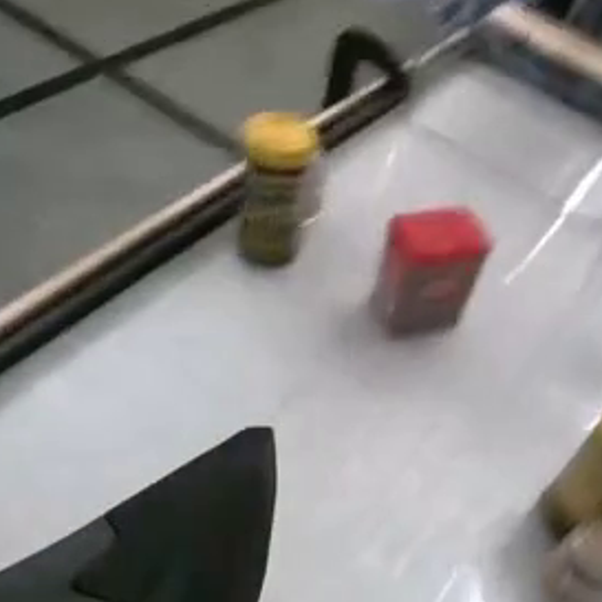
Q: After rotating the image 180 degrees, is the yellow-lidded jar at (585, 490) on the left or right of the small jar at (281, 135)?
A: Left
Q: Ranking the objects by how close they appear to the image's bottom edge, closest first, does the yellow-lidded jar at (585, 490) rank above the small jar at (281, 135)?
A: Yes
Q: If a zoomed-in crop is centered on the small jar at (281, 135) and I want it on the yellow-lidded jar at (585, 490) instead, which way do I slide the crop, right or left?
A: Right
